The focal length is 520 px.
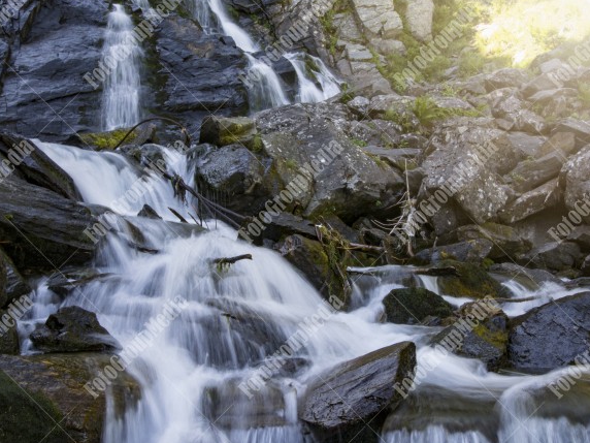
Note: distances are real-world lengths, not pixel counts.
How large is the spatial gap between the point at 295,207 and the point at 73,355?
5.66 m

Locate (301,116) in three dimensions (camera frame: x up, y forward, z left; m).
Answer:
(2.44, 12.08, -0.16)

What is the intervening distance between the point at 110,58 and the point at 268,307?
1122 centimetres

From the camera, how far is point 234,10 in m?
21.3

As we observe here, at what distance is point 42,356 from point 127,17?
14.5 metres

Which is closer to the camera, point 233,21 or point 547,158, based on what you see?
point 547,158

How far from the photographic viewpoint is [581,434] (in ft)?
13.7

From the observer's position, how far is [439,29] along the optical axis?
2282cm

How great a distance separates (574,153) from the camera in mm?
11445

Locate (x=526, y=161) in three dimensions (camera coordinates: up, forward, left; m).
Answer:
(1.36, 11.65, -5.28)

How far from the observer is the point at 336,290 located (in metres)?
8.00

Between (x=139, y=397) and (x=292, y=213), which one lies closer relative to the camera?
(x=139, y=397)

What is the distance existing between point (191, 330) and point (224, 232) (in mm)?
3445

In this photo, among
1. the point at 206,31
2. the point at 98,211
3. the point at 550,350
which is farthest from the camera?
the point at 206,31

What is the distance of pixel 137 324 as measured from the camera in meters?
6.21

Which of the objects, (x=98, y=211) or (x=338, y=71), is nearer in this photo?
(x=98, y=211)

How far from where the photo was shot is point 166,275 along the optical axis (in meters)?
7.25

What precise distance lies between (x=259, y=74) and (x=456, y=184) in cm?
865

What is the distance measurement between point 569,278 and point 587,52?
45.5ft

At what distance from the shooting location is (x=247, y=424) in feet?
15.8

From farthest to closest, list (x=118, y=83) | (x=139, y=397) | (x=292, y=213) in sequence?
(x=118, y=83) > (x=292, y=213) > (x=139, y=397)

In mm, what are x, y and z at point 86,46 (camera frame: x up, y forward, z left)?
(4970, 15147, 5952)

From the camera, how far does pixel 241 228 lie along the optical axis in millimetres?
9023
